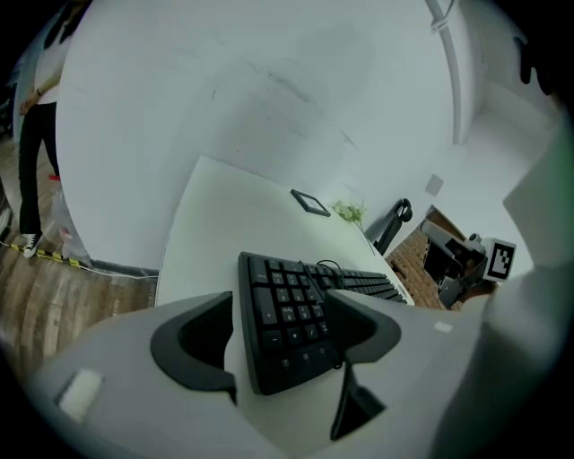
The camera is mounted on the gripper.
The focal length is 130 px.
(1) between the spot at 209,177 and the spot at 221,170 which is further from camera
Solution: the spot at 221,170
(2) Between the spot at 370,207 and the spot at 209,177, how far is it (inches)?
Solution: 38.2 inches
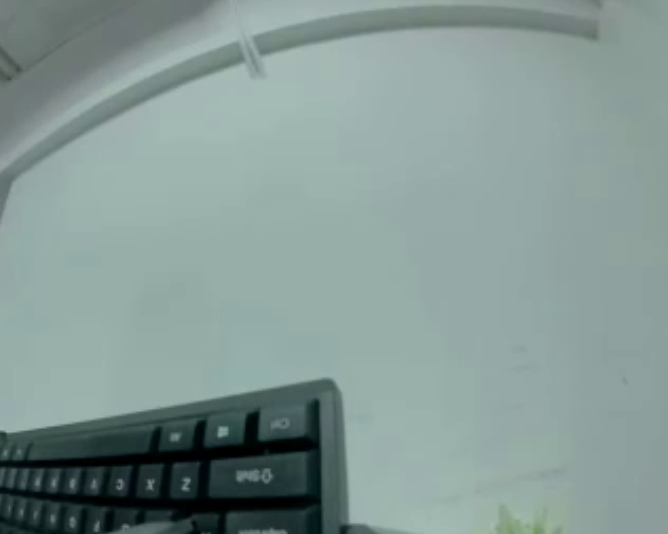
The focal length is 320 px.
(3) between the spot at 81,106 and the spot at 47,243 which is further from camera
Solution: the spot at 81,106
(4) Between the spot at 210,334 and the spot at 81,106, how far is it (inches)?
Solution: 40.8 inches
